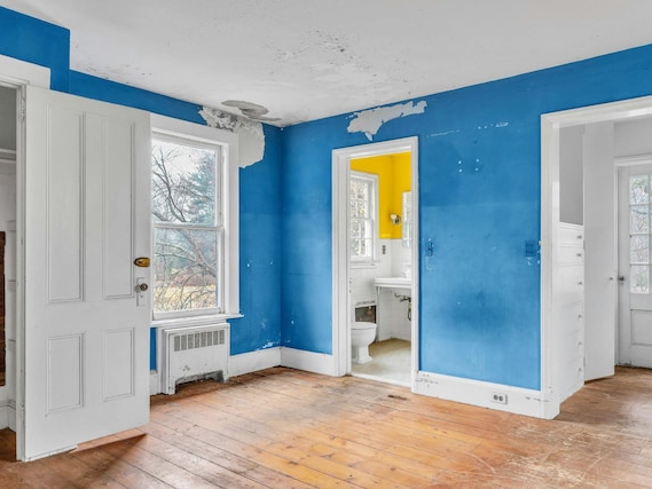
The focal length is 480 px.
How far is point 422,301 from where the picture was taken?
14.1ft

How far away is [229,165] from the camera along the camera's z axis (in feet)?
16.0

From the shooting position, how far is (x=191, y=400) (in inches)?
163

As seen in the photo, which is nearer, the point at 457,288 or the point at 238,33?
the point at 238,33

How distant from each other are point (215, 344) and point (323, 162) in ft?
6.99

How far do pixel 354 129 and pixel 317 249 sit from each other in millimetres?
1286

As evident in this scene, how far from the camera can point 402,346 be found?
6381 millimetres

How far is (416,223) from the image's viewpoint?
4334mm

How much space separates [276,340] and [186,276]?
1340 millimetres

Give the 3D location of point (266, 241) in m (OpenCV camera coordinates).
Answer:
(-0.65, -0.04, 5.29)

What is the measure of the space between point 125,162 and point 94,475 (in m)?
1.92

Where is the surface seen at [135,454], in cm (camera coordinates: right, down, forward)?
(-118, 130, 303)

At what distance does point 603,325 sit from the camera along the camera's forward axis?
15.6 feet

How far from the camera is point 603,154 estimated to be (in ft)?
16.1

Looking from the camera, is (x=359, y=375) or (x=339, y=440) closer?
(x=339, y=440)

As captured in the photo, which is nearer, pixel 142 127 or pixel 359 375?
pixel 142 127

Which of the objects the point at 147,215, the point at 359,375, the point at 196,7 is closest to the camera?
the point at 196,7

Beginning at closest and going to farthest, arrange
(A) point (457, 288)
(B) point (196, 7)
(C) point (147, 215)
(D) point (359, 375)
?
(B) point (196, 7)
(C) point (147, 215)
(A) point (457, 288)
(D) point (359, 375)

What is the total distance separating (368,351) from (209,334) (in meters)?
2.16

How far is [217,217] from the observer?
4.84m

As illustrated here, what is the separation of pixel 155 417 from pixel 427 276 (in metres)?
2.49

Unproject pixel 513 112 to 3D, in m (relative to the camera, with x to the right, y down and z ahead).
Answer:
(1.48, -1.04, 3.79)

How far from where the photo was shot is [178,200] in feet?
14.9
